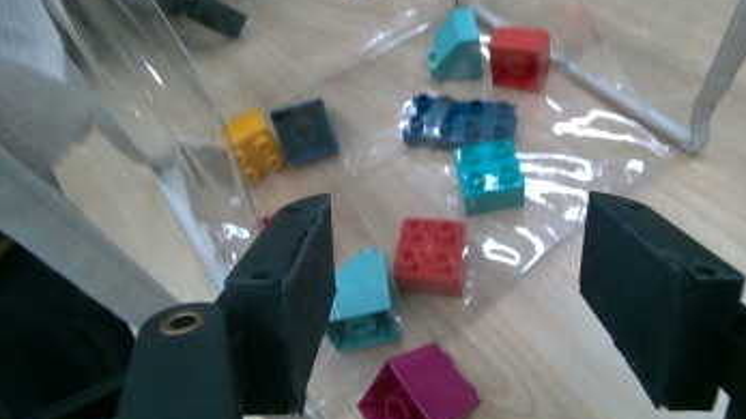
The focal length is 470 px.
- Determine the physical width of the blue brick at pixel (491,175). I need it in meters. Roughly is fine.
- 0.03 m
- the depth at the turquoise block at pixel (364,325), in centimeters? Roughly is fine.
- 21 cm
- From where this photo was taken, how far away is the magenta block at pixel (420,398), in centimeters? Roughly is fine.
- 17 cm
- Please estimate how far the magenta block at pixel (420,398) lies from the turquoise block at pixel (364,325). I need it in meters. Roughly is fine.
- 0.05 m
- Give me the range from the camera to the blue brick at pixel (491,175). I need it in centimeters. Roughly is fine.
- 24 cm
